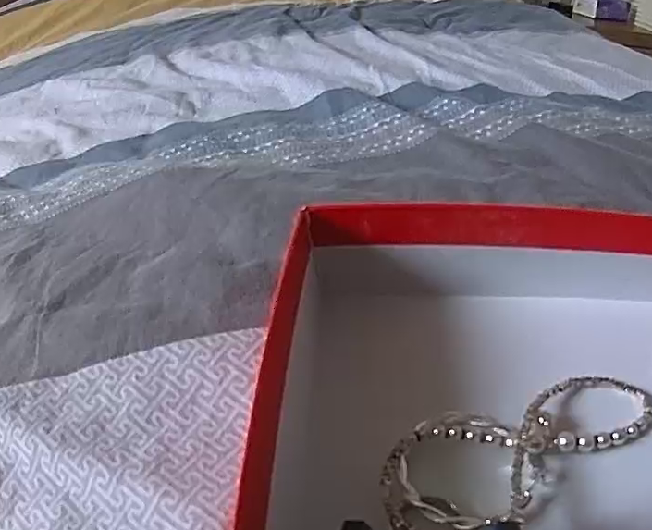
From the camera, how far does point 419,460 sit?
0.485 feet

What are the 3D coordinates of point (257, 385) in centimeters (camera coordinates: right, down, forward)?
(-1.6, 2.7, 12.7)

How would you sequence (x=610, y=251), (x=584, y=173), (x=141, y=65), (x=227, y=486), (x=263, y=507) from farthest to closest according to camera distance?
(x=141, y=65) → (x=584, y=173) → (x=610, y=251) → (x=227, y=486) → (x=263, y=507)

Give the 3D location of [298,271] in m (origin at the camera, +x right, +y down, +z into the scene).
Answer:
(-0.008, 0.002, 0.173)

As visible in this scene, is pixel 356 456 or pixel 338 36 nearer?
pixel 356 456

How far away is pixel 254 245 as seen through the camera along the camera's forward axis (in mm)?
242

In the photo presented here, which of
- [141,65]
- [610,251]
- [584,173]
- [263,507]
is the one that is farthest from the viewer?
[141,65]

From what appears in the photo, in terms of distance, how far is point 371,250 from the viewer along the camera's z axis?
0.632 feet

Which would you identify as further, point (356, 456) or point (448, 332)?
point (448, 332)

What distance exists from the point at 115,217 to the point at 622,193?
0.860 feet

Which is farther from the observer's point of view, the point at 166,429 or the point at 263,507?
the point at 166,429

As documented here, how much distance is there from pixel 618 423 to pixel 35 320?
8.94 inches

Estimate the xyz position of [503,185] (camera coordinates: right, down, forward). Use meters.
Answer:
(0.084, -0.041, 0.267)

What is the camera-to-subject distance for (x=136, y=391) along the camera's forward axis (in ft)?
0.593

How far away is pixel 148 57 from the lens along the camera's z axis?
66.2 cm

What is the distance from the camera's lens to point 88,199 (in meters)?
0.317

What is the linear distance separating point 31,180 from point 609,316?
1.211ft

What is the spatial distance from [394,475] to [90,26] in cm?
114.0

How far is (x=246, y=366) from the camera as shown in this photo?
183mm

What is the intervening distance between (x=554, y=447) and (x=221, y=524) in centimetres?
9.6

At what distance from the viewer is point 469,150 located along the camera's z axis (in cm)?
31.0

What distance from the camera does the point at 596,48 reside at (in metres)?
0.638

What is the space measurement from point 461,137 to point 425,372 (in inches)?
7.80
